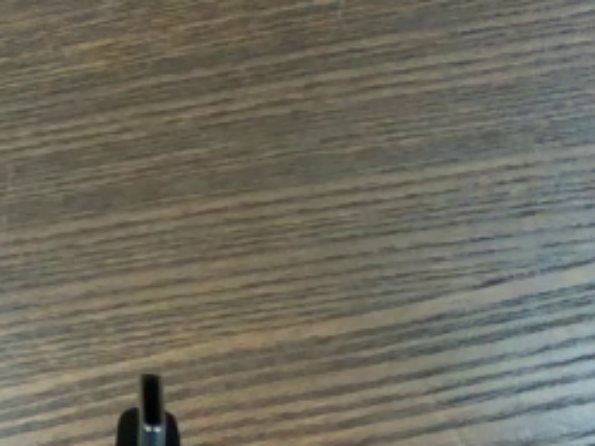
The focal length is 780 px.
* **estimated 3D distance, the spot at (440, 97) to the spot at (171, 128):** 50 millimetres
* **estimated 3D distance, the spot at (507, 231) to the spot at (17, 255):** 96 millimetres
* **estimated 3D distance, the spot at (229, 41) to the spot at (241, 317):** 55 millimetres
